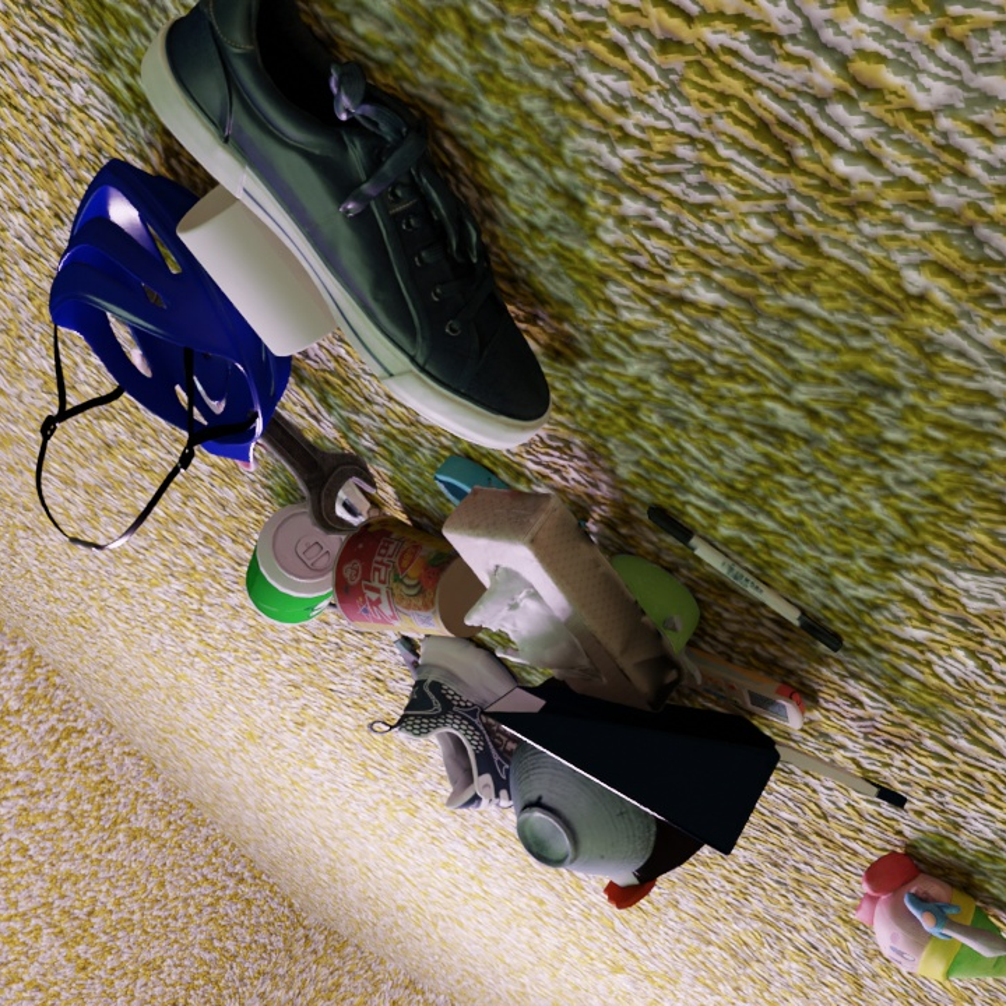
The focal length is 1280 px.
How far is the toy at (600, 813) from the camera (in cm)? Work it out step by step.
Edges: (611, 702), (613, 904)
Physical size ≈ 17.2 cm
Apparent size = sqrt((613 - 611)^2 + (904 - 702)^2) = 202 px
Distance = focal length * physical size / apparent size = 1280 * 17.2 / 202 = 109.0 cm
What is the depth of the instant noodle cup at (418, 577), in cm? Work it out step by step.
Edges: (333, 587), (485, 587)
Physical size ≈ 12.3 cm
Apparent size = 485 - 333 = 152 px
Distance = focal length * physical size / apparent size = 1280 * 12.3 / 152 = 103.6 cm
